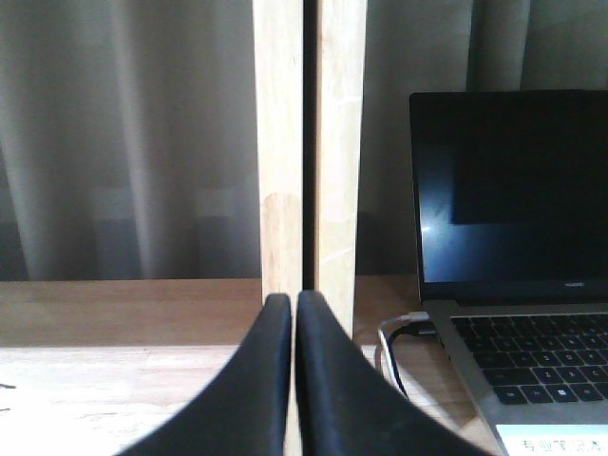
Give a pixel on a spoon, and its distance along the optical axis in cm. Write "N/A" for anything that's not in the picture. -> N/A
Where in the image do you see a wooden post, and how far from the camera (in cm)? Write "N/A" for anything that's not in the picture. -> (282, 142), 17.1 centimeters
